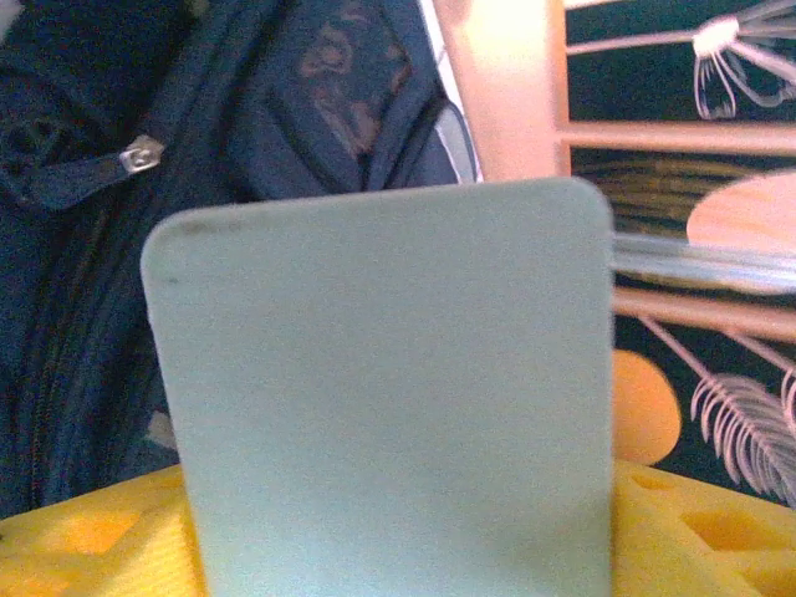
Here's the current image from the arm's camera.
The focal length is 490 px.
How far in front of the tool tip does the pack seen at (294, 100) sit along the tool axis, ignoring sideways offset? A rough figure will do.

16 cm

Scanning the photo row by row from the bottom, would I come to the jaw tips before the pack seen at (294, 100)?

yes

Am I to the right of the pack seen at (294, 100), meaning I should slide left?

yes

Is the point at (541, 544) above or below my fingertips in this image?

below

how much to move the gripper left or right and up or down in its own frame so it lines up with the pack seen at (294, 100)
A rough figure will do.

left: 5 cm / up: 6 cm

